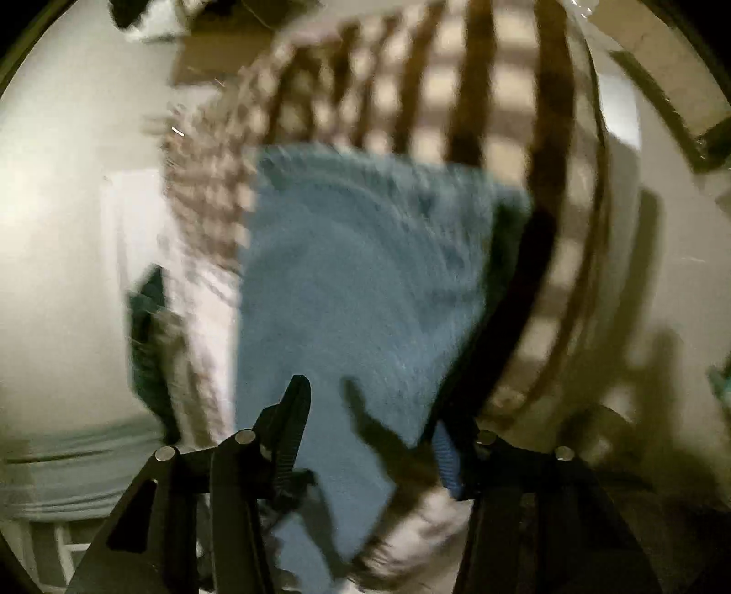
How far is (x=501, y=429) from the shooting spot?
0.093 meters

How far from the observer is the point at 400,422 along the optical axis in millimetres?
116

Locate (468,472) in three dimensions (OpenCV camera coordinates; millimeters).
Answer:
(28, 44, 63)

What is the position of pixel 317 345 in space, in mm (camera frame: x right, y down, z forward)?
(-24, 19, 144)

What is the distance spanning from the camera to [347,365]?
13.2cm

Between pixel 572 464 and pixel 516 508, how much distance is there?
0.026 meters

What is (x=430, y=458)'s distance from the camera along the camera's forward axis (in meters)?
0.111

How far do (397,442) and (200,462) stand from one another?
0.285 ft

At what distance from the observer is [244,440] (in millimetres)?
71

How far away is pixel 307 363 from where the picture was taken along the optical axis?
15.3cm

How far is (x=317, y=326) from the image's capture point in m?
0.140

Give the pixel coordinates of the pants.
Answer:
(356, 283)

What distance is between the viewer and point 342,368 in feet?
0.440
